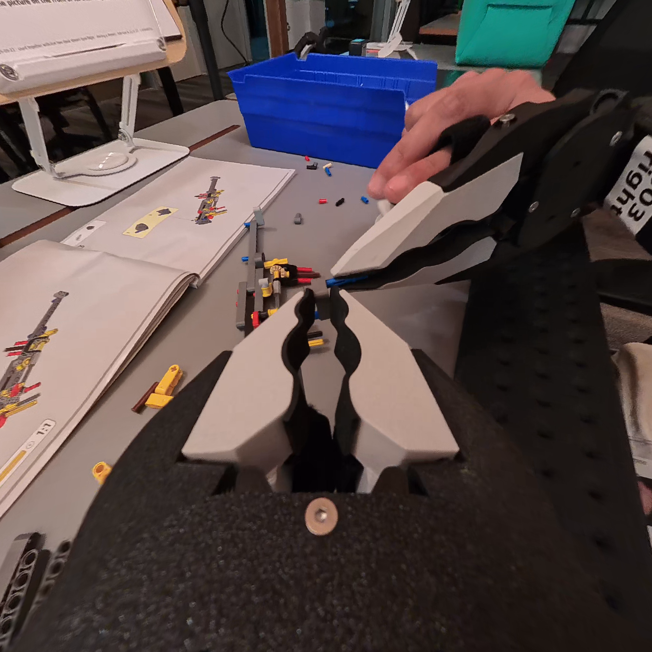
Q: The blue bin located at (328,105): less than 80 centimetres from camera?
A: yes
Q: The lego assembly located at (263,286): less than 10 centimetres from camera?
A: no
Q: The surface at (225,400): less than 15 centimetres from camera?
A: yes
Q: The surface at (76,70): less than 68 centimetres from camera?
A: yes
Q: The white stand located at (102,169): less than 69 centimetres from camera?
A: yes
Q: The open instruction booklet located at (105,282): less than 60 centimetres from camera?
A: yes
